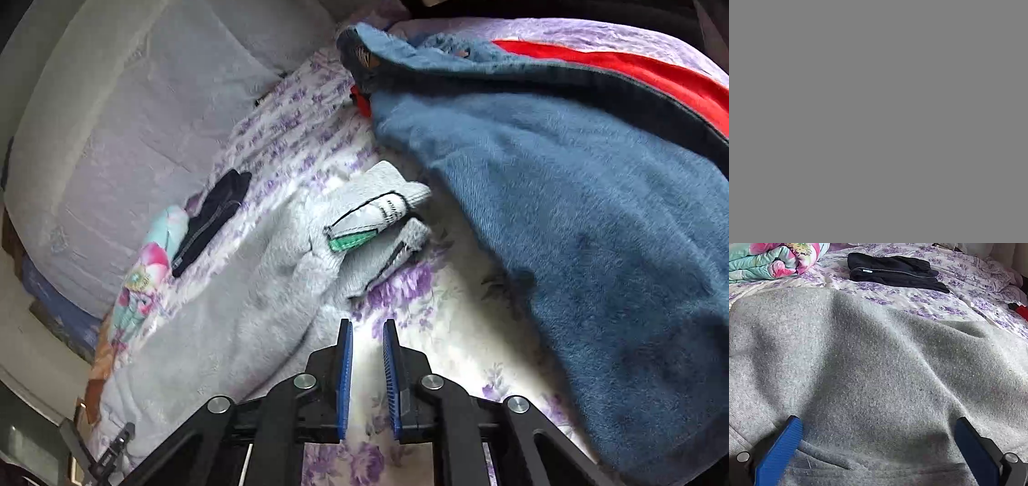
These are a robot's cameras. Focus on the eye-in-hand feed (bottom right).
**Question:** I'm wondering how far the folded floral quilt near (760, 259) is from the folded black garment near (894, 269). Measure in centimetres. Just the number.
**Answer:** 36.7

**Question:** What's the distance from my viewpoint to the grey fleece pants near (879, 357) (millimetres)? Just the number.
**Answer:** 122

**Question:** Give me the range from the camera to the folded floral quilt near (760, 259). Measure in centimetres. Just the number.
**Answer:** 32.9

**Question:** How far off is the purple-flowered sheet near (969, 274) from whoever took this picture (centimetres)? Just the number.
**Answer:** 67.4

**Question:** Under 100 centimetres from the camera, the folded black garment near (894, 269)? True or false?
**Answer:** True

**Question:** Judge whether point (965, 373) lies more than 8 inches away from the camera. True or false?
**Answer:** False

